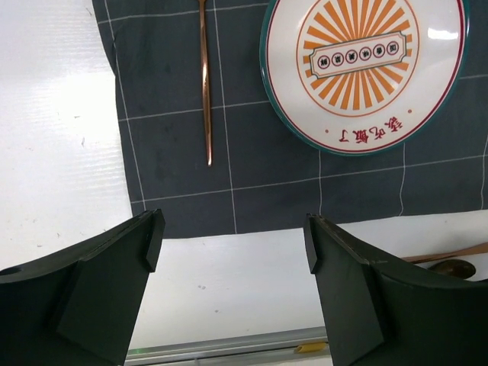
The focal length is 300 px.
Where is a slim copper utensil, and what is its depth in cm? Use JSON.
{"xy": [206, 80], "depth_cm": 29.2}
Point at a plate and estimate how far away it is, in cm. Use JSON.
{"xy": [358, 72], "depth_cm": 29.8}
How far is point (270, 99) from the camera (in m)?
0.290
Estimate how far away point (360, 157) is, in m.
0.326
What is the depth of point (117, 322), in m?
0.106
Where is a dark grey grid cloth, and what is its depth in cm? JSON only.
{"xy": [267, 179], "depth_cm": 32.7}
